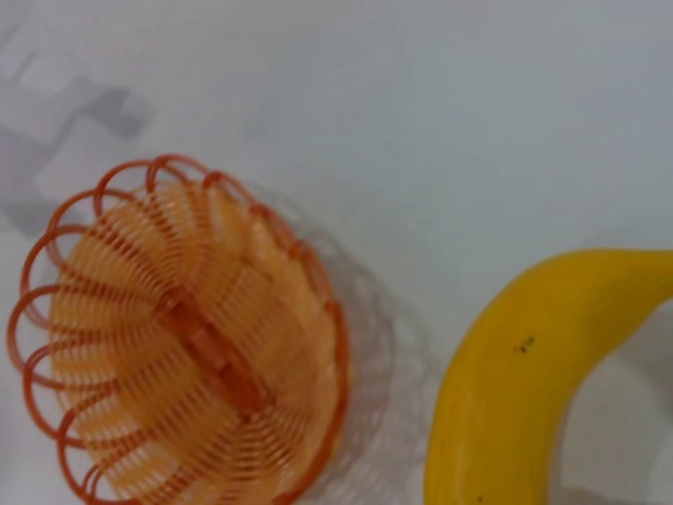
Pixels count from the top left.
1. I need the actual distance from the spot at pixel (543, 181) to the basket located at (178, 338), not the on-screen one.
Roughly 17.6 cm.
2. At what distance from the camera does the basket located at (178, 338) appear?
Roughly 29.3 cm.
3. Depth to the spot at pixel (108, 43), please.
Roughly 42.3 cm.
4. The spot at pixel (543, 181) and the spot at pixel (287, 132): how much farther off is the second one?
Roughly 6.3 cm.
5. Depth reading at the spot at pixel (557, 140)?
Roughly 27.7 cm.
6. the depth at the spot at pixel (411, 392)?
Roughly 25.2 cm.
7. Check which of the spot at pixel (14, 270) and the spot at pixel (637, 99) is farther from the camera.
The spot at pixel (14, 270).
